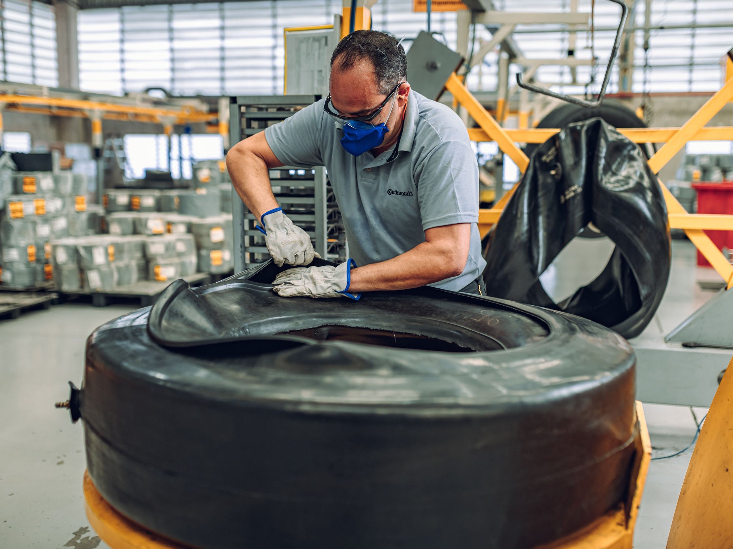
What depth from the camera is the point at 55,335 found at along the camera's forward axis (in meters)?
4.66

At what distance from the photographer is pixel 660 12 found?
1435 cm

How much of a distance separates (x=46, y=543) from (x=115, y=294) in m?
3.73

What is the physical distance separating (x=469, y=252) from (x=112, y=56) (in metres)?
17.9

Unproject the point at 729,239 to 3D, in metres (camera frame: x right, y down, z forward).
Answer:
(4.56, -0.45, 7.83)

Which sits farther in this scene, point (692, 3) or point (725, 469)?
point (692, 3)

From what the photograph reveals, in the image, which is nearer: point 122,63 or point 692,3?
point 692,3

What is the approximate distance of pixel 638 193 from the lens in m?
2.48

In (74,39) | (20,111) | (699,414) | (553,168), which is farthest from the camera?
(74,39)

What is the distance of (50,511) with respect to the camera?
2246 mm

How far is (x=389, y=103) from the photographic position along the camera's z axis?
161 centimetres

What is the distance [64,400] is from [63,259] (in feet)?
8.32

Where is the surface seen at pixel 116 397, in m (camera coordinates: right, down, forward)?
(-0.38, 0.18, 0.95)

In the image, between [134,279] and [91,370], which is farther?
[134,279]

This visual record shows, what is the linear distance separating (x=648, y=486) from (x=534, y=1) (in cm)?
1492

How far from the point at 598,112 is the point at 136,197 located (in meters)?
5.10

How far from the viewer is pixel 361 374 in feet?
2.85

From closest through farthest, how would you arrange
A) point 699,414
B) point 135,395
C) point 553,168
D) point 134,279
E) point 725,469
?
point 135,395 → point 725,469 → point 553,168 → point 699,414 → point 134,279

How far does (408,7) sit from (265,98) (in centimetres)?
1405

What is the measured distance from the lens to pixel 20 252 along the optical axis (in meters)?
5.78

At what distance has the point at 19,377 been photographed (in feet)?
12.2

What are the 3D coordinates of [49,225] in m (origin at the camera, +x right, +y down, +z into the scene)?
(-3.00, -0.47, 5.97)

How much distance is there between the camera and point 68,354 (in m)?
4.20
